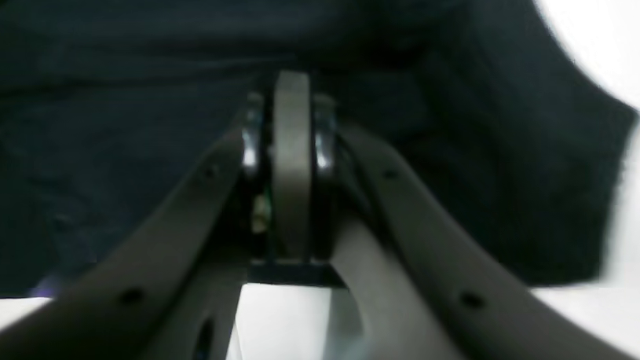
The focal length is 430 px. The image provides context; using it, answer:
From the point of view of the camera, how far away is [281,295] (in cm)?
19.5

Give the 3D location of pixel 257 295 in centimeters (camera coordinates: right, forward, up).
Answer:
(-2.9, 19.7, -5.1)

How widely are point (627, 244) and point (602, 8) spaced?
0.09 meters

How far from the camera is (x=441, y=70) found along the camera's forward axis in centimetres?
16.4

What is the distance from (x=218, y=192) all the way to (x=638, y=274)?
0.16 m

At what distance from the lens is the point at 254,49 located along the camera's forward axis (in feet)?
0.58

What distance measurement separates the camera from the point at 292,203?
94mm

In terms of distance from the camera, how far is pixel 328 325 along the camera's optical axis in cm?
19.1

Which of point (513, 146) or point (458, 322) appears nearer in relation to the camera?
point (458, 322)

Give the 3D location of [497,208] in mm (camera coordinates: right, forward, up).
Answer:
(65, 164, -10)

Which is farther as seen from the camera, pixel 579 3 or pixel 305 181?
pixel 579 3

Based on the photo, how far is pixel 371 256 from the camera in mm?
80

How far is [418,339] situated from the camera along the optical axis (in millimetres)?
63

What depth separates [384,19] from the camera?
166 millimetres

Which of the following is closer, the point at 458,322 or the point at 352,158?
the point at 458,322

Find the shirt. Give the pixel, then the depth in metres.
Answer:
[148, 18], 0.180 metres

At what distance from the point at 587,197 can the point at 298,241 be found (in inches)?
4.60

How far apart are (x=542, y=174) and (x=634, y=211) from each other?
0.123 ft
